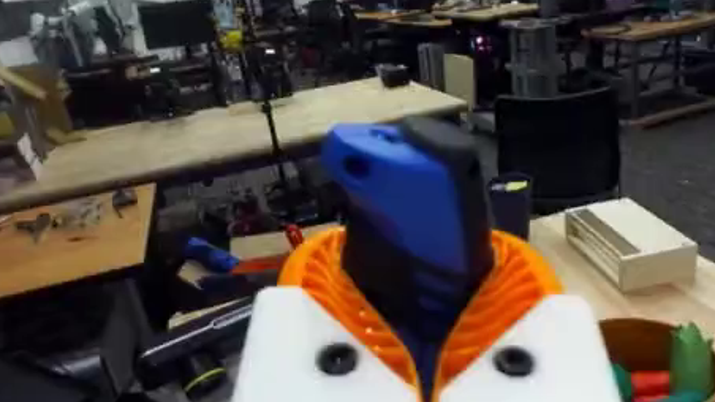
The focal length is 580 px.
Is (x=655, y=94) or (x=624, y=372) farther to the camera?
(x=655, y=94)

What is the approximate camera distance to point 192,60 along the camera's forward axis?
11.814 ft

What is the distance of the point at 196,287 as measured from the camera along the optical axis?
1189mm

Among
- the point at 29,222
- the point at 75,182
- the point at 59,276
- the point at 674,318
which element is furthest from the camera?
the point at 75,182

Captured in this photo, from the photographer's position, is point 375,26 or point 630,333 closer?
point 630,333

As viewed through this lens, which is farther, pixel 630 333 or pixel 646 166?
pixel 646 166

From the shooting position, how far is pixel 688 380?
48.8 centimetres

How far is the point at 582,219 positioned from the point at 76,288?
3.849ft

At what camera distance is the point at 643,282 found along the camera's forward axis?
80.3 cm

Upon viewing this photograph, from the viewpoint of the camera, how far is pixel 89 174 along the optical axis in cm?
230.1

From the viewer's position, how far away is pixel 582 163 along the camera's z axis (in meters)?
1.94

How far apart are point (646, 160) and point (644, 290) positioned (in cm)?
323.1

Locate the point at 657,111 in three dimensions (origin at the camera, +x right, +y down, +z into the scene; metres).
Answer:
(2.322, -0.695, 4.299)

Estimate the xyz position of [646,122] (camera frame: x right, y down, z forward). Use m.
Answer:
(2.166, -0.589, 4.171)

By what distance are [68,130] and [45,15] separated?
6.928ft

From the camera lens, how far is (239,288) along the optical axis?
3.867 feet

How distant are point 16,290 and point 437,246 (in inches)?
59.86

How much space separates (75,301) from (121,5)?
446.7 centimetres

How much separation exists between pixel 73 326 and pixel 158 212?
655 millimetres

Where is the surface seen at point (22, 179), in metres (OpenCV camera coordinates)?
(-1.336, -0.085, 2.455)

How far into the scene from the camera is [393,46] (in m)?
4.43

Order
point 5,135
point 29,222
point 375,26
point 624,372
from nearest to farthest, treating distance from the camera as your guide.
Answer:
point 624,372, point 29,222, point 5,135, point 375,26

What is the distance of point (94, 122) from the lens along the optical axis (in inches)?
136.32
